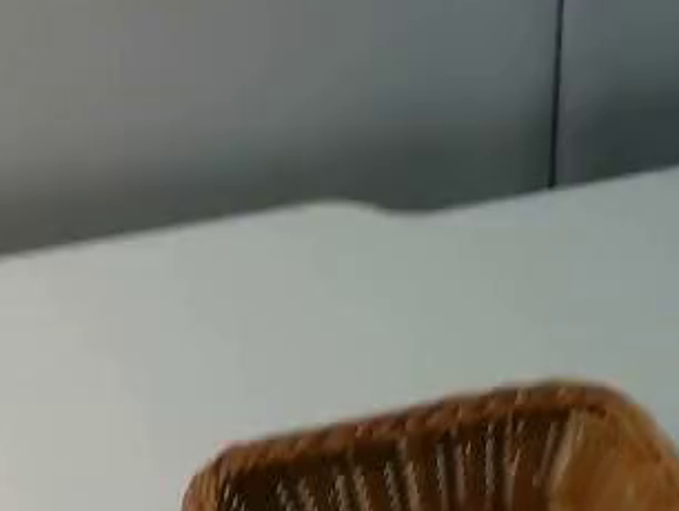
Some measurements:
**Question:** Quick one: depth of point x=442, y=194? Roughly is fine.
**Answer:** Depth: 34 inches.

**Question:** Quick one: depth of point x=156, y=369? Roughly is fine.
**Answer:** Depth: 27 inches.

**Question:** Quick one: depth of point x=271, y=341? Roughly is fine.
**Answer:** Depth: 28 inches.

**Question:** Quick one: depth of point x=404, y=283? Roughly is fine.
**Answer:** Depth: 29 inches.

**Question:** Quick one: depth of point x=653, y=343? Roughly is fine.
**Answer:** Depth: 27 inches.

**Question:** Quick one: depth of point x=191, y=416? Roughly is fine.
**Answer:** Depth: 26 inches.

